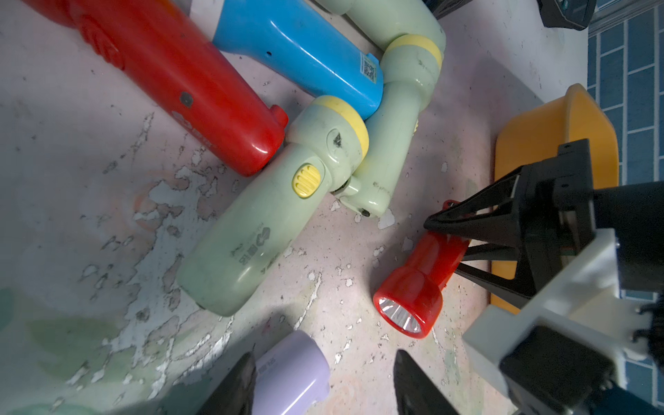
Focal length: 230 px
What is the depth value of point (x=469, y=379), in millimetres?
approx. 271 millimetres

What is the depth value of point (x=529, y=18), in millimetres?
approx. 353 millimetres

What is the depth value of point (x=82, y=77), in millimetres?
approx. 104 millimetres

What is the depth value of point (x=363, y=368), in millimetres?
approx. 189 millimetres

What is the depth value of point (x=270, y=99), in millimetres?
approx. 149 millimetres

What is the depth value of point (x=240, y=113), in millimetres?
approx. 107 millimetres

